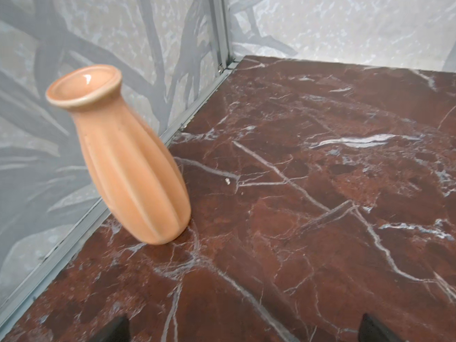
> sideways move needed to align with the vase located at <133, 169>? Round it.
Left: 3 inches.
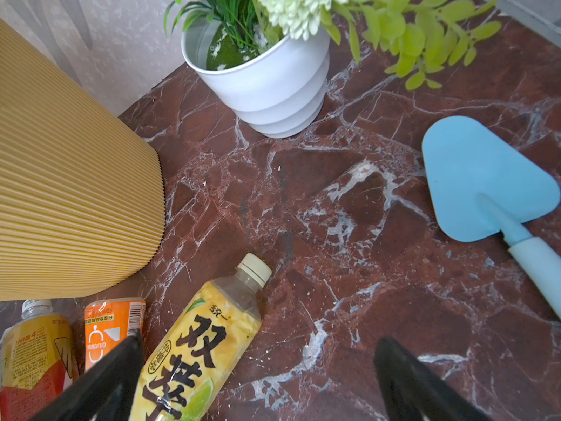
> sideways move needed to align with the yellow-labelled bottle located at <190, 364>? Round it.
Left: 2 inches.
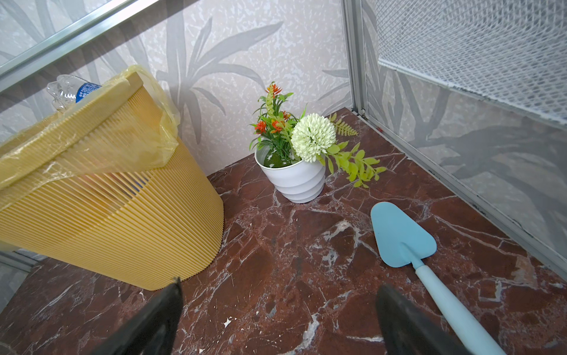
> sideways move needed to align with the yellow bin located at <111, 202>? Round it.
Left: 8 inches.
